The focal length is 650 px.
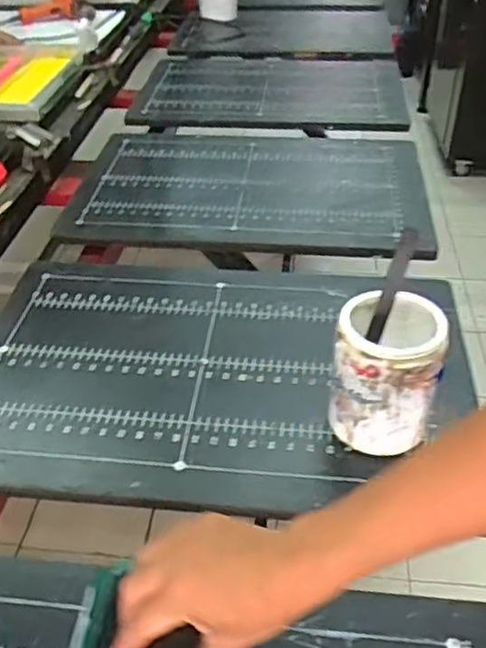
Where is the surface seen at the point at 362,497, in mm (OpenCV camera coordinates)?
(79, 116, 435)

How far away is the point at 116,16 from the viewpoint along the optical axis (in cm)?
225.2

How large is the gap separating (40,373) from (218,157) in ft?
2.156

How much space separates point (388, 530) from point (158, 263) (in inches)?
25.43

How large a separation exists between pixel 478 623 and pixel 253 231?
0.678 m

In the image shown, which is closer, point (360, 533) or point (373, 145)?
point (360, 533)

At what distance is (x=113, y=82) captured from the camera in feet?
5.242

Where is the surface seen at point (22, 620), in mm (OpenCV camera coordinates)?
(-184, 247, 533)

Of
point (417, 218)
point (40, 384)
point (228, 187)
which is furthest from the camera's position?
point (228, 187)

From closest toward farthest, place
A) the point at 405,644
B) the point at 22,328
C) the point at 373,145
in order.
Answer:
the point at 405,644
the point at 22,328
the point at 373,145

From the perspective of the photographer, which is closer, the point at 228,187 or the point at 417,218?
the point at 417,218

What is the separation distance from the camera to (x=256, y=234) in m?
1.050

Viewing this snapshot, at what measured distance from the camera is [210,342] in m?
0.879

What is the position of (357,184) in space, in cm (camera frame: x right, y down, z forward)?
(20.0, -24.2, 115.5)

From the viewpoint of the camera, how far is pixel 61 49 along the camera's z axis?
185.2 centimetres

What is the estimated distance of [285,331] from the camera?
873mm

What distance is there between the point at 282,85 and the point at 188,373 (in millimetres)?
1082

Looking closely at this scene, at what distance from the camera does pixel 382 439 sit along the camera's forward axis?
2.138ft

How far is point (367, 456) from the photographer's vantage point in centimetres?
67.2

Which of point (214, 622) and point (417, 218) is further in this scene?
point (417, 218)

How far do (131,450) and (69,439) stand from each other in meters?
0.070

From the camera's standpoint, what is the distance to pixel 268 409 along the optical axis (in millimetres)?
757

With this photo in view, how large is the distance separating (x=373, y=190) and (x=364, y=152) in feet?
0.526
